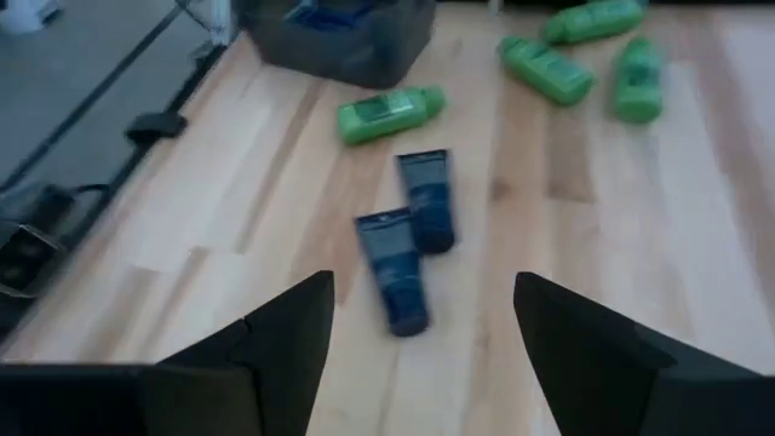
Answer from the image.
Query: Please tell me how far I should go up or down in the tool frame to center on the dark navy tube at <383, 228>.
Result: 0.053 m down
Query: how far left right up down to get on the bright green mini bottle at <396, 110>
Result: 0.003 m to the left; 0.025 m up
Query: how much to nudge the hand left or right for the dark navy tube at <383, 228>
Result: 0.014 m to the left
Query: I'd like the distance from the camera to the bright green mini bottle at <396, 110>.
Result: 0.349 m
